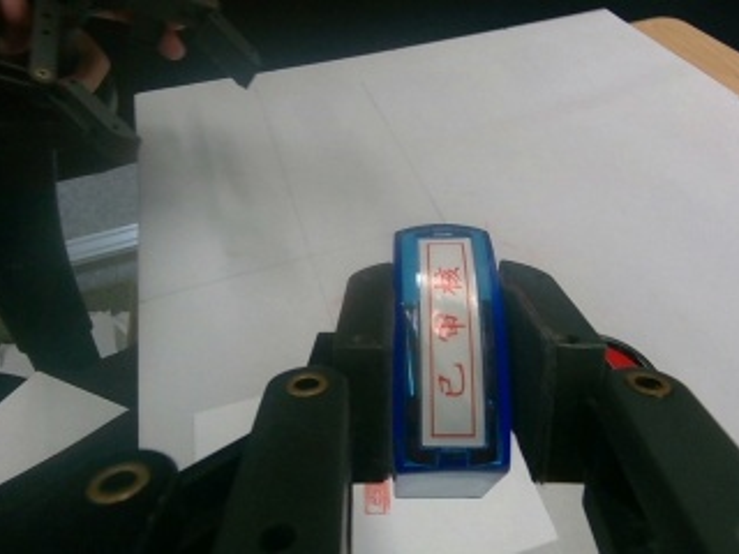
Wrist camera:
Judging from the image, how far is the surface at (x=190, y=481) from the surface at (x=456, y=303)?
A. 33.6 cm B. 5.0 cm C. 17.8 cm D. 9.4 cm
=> B
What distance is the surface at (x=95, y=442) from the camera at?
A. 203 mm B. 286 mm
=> B
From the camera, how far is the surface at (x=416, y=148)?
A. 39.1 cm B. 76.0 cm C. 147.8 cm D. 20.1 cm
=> A
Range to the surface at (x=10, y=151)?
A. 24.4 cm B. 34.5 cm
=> B
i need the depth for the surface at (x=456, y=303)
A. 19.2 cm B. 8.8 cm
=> B
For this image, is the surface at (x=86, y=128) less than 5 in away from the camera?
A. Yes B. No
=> B
